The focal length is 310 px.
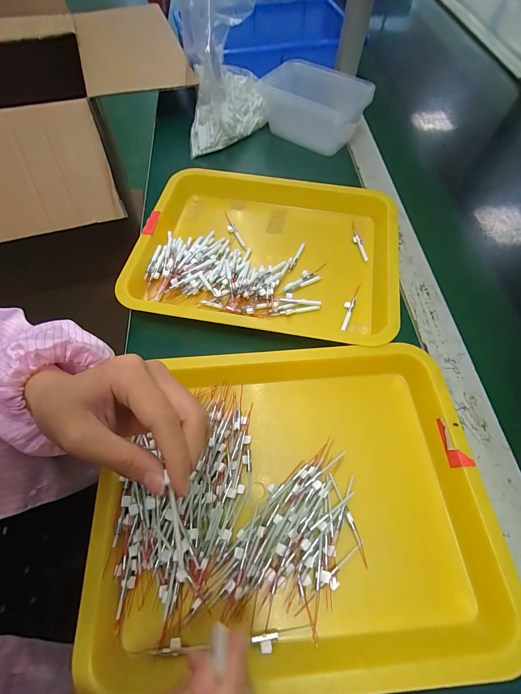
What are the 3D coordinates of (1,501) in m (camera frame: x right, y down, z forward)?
(-0.193, 0.115, 0.235)

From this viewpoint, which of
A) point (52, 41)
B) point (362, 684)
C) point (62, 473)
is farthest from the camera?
point (52, 41)

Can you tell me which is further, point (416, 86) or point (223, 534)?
point (416, 86)

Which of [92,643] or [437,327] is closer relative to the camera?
[92,643]

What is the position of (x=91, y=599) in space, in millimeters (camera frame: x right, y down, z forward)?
(-127, 189, 236)

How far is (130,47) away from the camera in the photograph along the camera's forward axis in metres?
0.757

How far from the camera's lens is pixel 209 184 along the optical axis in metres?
0.482

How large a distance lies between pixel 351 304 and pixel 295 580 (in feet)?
0.958

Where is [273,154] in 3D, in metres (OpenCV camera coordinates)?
(0.024, -0.350, 0.572)

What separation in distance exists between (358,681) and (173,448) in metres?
0.213

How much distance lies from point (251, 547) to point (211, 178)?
0.481m

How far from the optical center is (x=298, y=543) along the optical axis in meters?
0.267

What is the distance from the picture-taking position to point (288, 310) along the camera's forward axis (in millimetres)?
387

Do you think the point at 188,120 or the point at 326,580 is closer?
the point at 326,580

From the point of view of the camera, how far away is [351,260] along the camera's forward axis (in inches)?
16.95

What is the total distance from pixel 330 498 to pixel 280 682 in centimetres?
12.8

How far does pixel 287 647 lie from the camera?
239 mm

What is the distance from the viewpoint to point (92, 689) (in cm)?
21.4

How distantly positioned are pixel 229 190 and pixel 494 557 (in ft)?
1.726

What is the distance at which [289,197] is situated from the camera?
0.478 metres

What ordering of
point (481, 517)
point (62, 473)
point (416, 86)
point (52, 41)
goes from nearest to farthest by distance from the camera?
point (481, 517) → point (62, 473) → point (52, 41) → point (416, 86)

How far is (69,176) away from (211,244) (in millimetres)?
316

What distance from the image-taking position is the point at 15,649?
0.228 meters
